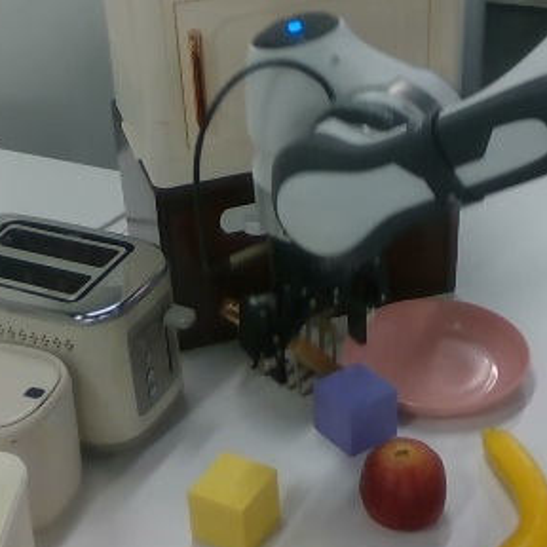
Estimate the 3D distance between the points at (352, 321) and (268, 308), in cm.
11.7
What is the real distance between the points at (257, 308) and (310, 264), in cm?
6.3
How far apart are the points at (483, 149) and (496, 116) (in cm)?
2.3
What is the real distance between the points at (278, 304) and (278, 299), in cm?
0.5
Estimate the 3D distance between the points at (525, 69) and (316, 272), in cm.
32.1
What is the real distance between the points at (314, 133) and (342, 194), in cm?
6.0
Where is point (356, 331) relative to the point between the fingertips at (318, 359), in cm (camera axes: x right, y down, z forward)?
3.7, -2.7, 0.5
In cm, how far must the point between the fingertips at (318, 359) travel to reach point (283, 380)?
4.7
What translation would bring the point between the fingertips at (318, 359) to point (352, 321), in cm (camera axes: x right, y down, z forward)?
3.3, -3.6, 0.4
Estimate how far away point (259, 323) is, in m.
1.01
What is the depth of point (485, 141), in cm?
71.7
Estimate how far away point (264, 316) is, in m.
1.01
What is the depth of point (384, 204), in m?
0.78
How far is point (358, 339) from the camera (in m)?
1.10
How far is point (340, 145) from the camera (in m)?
0.79
